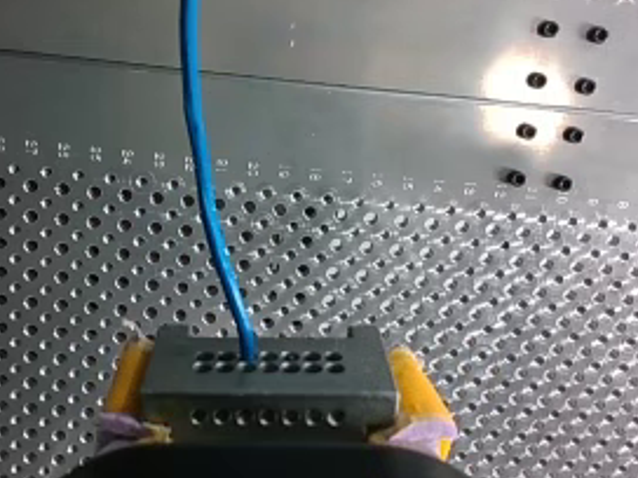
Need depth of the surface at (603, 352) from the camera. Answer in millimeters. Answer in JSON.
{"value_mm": 505}

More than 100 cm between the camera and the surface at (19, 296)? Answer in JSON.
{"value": false}

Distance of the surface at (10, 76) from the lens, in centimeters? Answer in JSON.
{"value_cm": 41.9}

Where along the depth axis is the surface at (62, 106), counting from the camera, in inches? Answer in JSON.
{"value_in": 16.8}

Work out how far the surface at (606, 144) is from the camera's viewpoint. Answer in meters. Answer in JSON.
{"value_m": 0.464}

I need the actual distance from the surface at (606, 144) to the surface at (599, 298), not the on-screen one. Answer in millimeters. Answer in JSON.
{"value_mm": 106}

